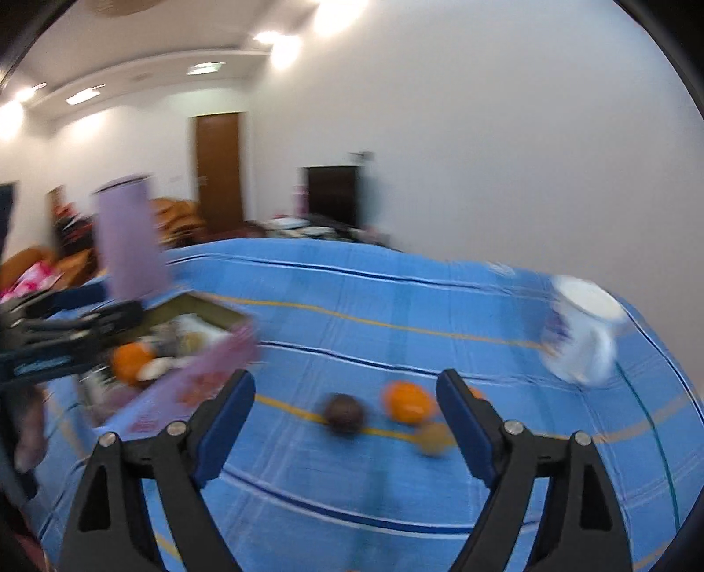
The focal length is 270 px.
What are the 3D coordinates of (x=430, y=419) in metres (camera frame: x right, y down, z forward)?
(0.072, 0.098, 0.202)

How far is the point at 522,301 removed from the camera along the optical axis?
1.057 feet

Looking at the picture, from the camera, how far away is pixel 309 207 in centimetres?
227.8

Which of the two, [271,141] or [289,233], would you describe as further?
[271,141]

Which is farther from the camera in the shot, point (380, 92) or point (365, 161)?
point (365, 161)

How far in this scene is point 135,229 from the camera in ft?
1.140

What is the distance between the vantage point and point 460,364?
26.8 cm

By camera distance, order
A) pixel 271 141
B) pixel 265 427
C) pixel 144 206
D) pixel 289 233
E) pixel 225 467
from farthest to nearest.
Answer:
pixel 271 141, pixel 289 233, pixel 144 206, pixel 265 427, pixel 225 467

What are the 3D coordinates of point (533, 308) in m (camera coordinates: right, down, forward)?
(0.268, 0.010, 0.314)

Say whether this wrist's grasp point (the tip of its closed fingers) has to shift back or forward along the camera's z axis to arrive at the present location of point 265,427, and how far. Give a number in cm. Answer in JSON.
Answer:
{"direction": "forward", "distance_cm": 6.9}

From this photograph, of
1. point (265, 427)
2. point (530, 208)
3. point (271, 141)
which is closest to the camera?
point (265, 427)

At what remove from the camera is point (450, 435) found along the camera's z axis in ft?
0.559

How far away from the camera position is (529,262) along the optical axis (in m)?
1.036

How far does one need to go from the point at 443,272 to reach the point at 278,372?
0.262 m

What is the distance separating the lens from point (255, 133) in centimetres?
332.2

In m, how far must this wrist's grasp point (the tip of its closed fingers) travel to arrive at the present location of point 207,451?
0.079

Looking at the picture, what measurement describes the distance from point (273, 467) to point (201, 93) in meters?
4.927

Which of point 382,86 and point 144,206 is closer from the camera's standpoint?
point 144,206

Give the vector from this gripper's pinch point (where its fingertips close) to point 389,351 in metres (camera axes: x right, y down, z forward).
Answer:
(0.048, 0.019, 0.160)

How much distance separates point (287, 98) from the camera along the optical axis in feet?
7.813

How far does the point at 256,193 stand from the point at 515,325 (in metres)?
4.190

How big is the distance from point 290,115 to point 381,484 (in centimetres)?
319.1

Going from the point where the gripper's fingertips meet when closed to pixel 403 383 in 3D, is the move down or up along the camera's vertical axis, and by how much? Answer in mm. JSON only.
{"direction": "down", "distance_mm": 31}

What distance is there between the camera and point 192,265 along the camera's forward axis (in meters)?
0.470

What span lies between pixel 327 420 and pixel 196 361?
0.397 ft

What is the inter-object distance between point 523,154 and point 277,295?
122.6 cm

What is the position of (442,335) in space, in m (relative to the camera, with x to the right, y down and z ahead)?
(0.121, 0.042, 0.316)
